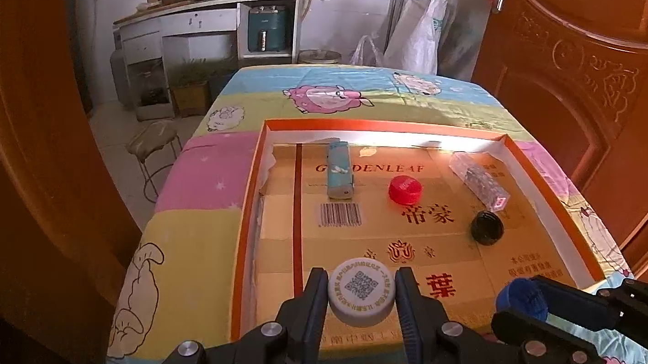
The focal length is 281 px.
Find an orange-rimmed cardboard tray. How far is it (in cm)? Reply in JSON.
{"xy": [550, 198], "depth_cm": 25.7}
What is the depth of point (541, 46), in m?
0.600
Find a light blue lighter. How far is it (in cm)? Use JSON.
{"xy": [339, 177], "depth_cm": 24.4}
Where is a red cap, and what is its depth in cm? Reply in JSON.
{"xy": [404, 189], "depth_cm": 24.2}
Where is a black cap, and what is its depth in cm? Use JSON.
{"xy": [487, 227], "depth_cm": 22.7}
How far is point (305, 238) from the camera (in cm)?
20.6
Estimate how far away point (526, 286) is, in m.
0.125
